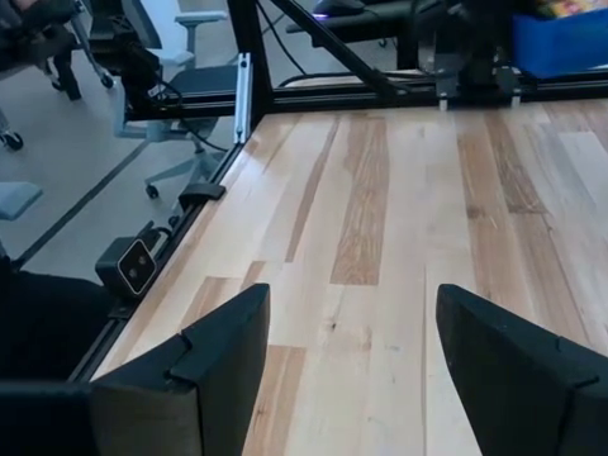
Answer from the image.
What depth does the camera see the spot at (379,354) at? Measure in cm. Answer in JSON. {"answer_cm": 32.7}
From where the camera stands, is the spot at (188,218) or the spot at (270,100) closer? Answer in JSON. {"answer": "spot at (188,218)"}
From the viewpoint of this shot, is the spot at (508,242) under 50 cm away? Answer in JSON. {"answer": true}
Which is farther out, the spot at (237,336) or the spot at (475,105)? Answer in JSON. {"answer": "spot at (475,105)"}
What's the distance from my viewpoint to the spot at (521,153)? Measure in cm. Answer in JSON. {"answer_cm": 52.4}
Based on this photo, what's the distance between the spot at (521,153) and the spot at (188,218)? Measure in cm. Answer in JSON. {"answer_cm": 43.4}
